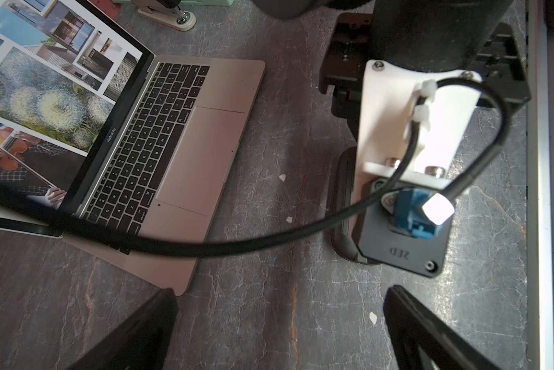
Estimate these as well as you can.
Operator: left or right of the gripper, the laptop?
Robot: left
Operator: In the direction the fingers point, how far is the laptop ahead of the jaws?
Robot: 27.2 cm
